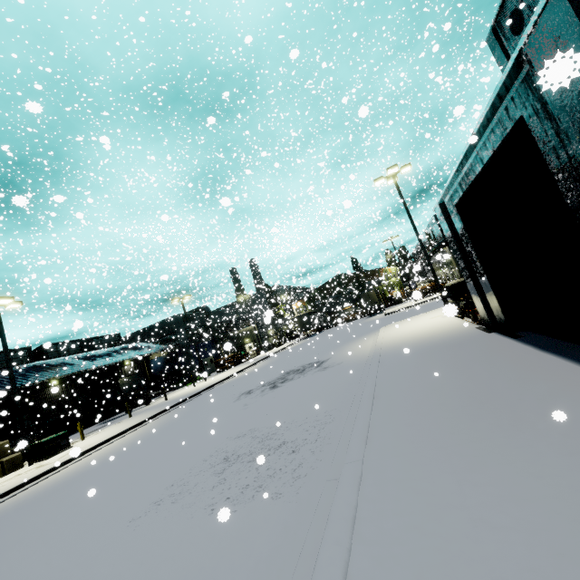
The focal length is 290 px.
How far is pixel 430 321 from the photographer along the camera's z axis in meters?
17.5

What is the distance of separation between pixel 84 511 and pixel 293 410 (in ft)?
20.2

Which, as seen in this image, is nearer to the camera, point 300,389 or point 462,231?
point 462,231

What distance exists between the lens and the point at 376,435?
541 cm

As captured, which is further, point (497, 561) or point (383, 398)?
point (383, 398)

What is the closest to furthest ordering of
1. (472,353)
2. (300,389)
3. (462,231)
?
1. (472,353)
2. (462,231)
3. (300,389)

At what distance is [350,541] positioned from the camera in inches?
124

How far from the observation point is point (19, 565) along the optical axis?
5902 millimetres

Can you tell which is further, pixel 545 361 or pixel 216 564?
pixel 545 361

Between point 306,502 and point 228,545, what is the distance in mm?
1268

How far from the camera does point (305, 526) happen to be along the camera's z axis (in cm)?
405

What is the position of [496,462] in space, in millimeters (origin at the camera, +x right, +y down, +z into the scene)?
(2548, 2134, 3584)

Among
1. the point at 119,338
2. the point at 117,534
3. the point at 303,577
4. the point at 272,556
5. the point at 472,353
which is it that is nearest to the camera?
the point at 303,577

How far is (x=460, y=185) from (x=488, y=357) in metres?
4.86

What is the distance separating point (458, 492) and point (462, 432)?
1374 millimetres

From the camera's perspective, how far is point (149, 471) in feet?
29.2

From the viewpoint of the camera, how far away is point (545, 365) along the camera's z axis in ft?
19.2

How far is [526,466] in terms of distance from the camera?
132 inches

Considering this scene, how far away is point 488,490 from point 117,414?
1473 inches

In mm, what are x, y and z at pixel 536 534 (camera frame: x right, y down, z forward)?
(2153, 2137, 2537)

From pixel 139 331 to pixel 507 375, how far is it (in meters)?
49.0

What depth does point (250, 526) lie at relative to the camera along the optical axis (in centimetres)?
448

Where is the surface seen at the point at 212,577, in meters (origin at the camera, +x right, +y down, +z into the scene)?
(-1.00, 3.70, 3.73)
